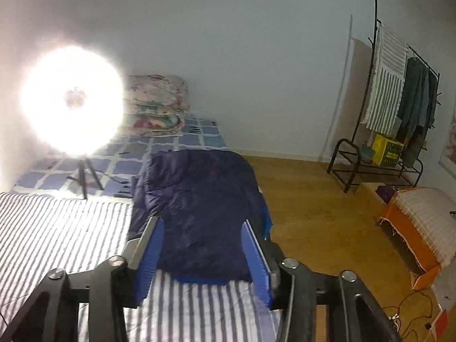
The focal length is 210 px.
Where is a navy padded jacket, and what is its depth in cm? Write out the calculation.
Location: (199, 210)
Opposite edges: (131, 211), (271, 222)
Apparent size = √((271 − 131)² + (222 − 211)²) = 140 px
True size ≈ 28.3 cm
Depth = focal length × true size ÷ apparent size = 210 × 28.3 ÷ 140 = 42.5 cm
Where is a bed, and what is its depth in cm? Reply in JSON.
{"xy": [29, 237], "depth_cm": 40.1}
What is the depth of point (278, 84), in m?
1.549
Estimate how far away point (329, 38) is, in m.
1.345
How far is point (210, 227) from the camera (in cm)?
37.6
